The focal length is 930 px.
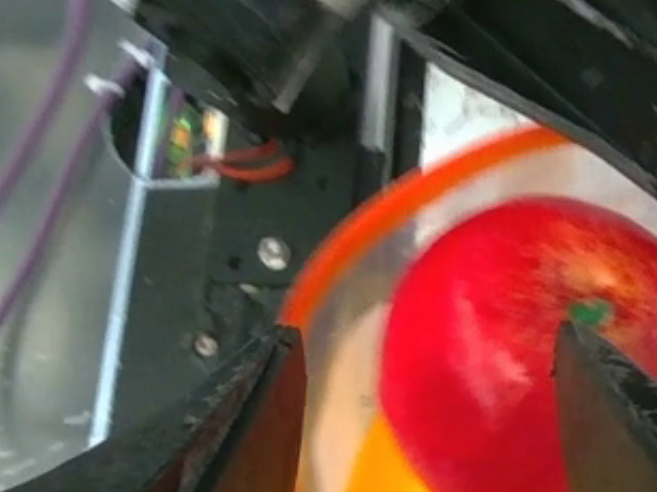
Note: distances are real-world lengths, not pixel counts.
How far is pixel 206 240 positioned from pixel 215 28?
147 mm

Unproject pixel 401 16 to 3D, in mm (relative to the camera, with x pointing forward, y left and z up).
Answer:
(156, -13, 39)

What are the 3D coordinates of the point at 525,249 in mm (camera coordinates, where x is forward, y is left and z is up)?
(181, -40, -1)

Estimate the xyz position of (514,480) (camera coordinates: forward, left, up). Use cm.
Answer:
(17.7, -3.6, -4.5)

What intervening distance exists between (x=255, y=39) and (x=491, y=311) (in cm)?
19.8

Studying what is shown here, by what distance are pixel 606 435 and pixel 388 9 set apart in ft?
0.28

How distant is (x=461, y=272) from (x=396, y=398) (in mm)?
30

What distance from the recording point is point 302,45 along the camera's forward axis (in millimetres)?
357

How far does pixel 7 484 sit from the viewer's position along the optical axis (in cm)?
45.3

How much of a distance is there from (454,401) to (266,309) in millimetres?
273

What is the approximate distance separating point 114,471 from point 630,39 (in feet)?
0.39

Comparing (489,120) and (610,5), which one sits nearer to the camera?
(610,5)

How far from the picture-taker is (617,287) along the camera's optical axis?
0.18 metres

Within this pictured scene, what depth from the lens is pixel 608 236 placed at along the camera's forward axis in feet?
0.60

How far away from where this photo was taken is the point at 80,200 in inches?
19.39

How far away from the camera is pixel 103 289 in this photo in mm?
473

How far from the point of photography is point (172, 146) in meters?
0.49

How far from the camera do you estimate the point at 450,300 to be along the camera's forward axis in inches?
7.15

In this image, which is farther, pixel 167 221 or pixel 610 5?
pixel 167 221

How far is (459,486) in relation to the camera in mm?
184

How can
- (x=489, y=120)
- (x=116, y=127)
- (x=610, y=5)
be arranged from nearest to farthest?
(x=610, y=5)
(x=489, y=120)
(x=116, y=127)

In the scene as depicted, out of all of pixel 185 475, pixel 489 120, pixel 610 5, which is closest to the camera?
pixel 185 475
